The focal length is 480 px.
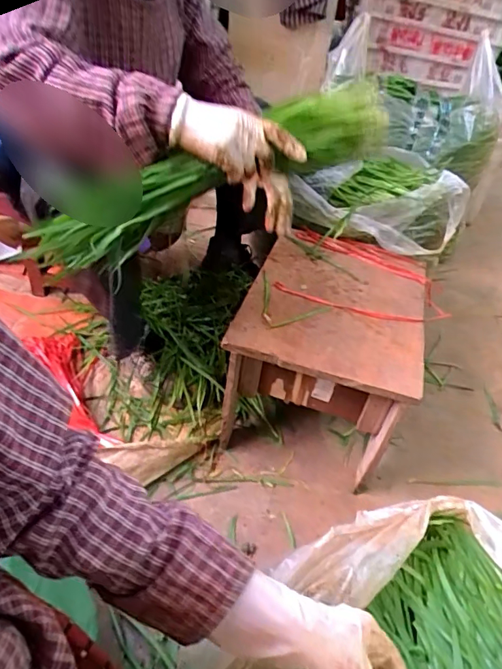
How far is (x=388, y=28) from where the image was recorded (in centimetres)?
200.1

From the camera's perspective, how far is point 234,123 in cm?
61.0

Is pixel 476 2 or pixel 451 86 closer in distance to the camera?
pixel 476 2

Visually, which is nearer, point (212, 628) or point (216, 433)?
point (212, 628)

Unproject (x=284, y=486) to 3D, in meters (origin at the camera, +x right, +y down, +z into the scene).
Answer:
(0.061, 0.279, 0.881)

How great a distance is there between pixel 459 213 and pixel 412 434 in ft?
1.63

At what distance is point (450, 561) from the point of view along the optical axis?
0.51 metres

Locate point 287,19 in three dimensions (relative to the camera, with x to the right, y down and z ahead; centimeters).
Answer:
(12.8, -109.3, 166.2)

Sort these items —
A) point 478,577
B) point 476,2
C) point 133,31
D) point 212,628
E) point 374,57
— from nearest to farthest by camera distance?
1. point 212,628
2. point 478,577
3. point 133,31
4. point 476,2
5. point 374,57

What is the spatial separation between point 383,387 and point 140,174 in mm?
463

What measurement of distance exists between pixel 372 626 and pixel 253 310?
540mm

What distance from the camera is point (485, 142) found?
1.39 metres

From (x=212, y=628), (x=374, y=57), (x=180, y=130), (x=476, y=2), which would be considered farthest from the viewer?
(x=374, y=57)

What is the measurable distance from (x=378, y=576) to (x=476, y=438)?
0.68m

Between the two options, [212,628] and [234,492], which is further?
[234,492]

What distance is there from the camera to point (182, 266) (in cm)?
145.4

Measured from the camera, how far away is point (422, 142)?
143.7 cm

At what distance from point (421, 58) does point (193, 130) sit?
1.80 m

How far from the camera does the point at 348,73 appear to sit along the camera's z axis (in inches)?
54.26

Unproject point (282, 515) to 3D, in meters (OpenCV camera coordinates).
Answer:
(0.055, 0.320, 0.845)

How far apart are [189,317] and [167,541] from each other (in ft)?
2.29

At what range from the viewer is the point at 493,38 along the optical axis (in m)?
1.80

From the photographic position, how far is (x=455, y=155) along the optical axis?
1.40 m
